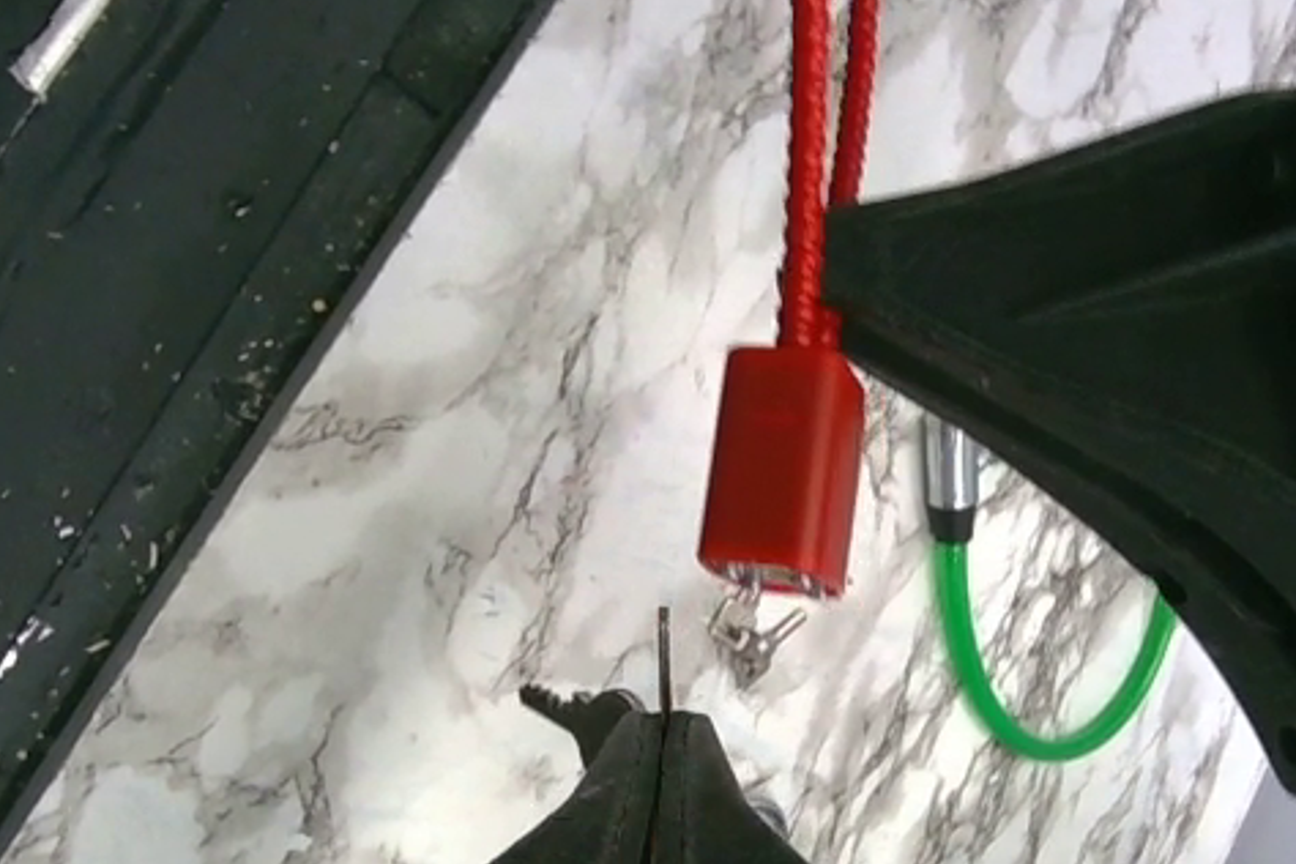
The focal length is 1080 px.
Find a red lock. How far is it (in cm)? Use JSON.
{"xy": [780, 496], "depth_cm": 14.2}
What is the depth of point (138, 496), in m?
0.286
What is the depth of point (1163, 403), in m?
0.157
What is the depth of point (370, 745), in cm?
34.0
